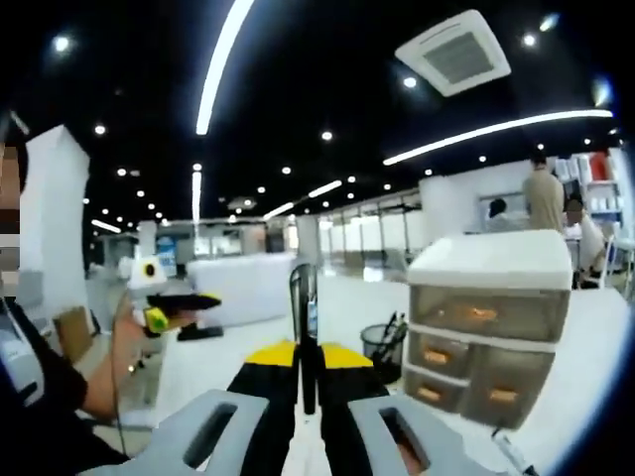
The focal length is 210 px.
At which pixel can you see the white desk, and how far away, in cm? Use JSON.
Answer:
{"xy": [218, 362], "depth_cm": 42.5}

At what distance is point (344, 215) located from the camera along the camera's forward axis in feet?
17.903

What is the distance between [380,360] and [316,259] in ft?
16.829

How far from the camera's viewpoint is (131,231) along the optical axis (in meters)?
4.920

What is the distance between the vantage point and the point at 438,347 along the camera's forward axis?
216mm

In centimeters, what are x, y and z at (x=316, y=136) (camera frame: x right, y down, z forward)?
(6.7, -173.3, 301.6)

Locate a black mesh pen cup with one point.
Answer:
(381, 343)

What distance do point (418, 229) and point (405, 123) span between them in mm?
3035

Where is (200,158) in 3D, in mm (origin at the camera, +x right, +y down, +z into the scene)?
(-1962, -1552, 3126)

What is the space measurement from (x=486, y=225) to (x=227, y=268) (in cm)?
505.2

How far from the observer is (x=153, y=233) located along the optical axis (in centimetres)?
515.8

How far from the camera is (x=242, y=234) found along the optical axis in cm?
514.6

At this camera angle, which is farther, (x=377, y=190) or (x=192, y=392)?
(x=377, y=190)

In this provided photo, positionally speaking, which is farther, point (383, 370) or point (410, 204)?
point (410, 204)

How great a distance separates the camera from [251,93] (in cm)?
187.3

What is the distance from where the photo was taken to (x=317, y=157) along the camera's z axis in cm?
370.9

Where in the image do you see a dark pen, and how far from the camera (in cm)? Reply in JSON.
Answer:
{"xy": [303, 296], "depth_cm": 11.6}

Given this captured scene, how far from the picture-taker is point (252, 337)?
23.05 inches

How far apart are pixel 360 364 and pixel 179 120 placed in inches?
121.60
